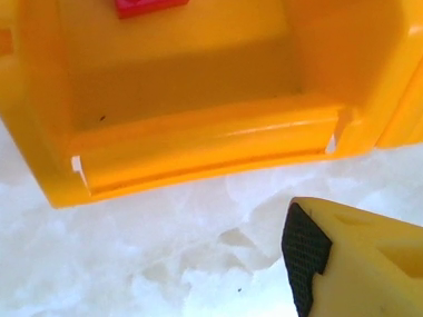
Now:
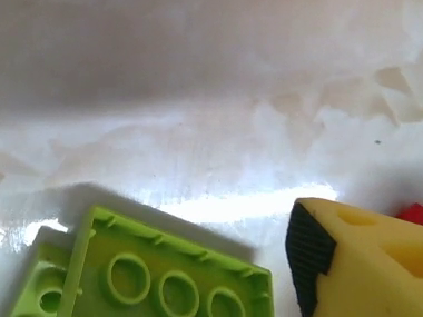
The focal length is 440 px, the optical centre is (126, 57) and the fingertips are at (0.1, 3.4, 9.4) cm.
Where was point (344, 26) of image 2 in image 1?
[184, 207]
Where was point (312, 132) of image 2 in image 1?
[182, 292]
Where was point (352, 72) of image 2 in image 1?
[200, 239]
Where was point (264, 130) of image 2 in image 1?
[143, 297]
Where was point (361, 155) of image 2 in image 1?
[228, 303]
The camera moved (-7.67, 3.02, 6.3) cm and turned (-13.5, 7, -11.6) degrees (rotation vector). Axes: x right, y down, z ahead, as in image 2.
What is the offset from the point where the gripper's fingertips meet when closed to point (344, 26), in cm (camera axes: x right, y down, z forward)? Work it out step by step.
In image 1: (184, 207)
Lens distortion: small
Without the rotation = (184, 207) rotated by (13.5, -7, 11.6) degrees = (109, 101)
Disparity in x = 109 - 344 = -235 px
Pixels from centre = 109 - 126 = -17 px
Depth = (focal length * move right - pixels from centre * move ahead) / disparity = (440 * (-7.67) - (-17) * 6.3) / (-235) = (-3374.8 - (-107.1)) / (-235) = -3267.7 / (-235) = 13.9 cm
Right of the camera = (x - centre x) * depth / focal length = (344 - 126) * 13.9 / 440 = 6.9 cm
Down from the camera = (y - centre y) * depth / focal length = (26 - 57) * 13.9 / 440 = -1.0 cm
Offset = (right, down, depth) - fingertips = (6.9, -1.0, 13.9) - (0.1, 3.4, 9.4) = (6.8, -4.4, 4.5) cm
Is that point where the fingertips would close? no
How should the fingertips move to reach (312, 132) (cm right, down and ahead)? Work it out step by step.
In image 1: (182, 292)
Lens distortion: small
Without the rotation = (182, 292) rotated by (13.5, -7, 11.6) degrees = (91, 172)
Disparity in x = 91 - 312 = -221 px
Pixels from centre = 91 - 126 = -35 px
Depth = (focal length * move right - pixels from centre * move ahead) / disparity = (440 * (-7.67) - (-35) * 6.3) / (-221) = (-3374.8 - (-220.5)) / (-221) = -3154.3 / (-221) = 14.3 cm
Right of the camera = (x - centre x) * depth / focal length = (312 - 126) * 14.3 / 440 = 6.0 cm
Down from the camera = (y - centre y) * depth / focal length = (132 - 57) * 14.3 / 440 = 2.4 cm
Offset = (right, down, depth) - fingertips = (6.0, 2.4, 14.3) - (0.1, 3.4, 9.4) = (5.9, -1.0, 4.9) cm
Is that point where the fingertips would close? no
